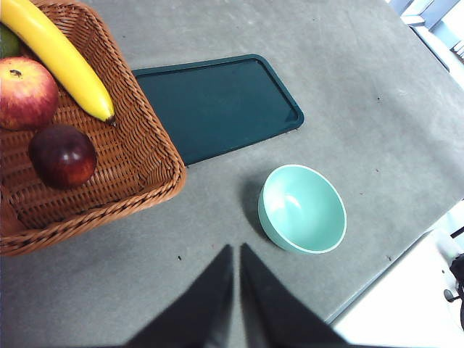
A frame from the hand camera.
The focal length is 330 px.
[INFO] in-plane offset from the tool axis to the apple (m; use signs: + is left and up): [0.207, 0.032]
[INFO] fingertip distance (the bowl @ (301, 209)) (m): 0.361
[INFO] the wicker basket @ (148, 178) distance to camera (m): 0.388
[INFO] the apple forward distance from tips along the tool axis (m): 0.225
